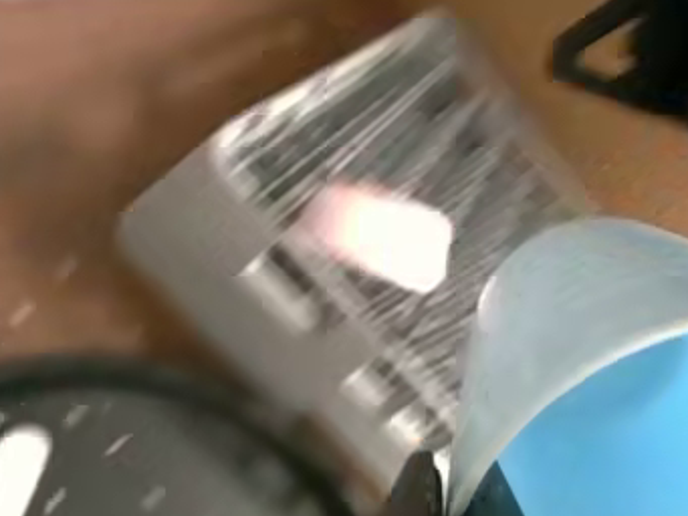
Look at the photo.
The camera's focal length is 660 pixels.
Not the pixel distance, the real one: how far is the spot at x=212, y=41 from the spot at x=404, y=275? Use mm. Just the number.
308
For my depth test, please say which of the spot at x=620, y=182 and the spot at x=289, y=21 is the farther object.
spot at x=620, y=182
depth from camera for the spot at x=148, y=345
Use mm. Just the number.
418
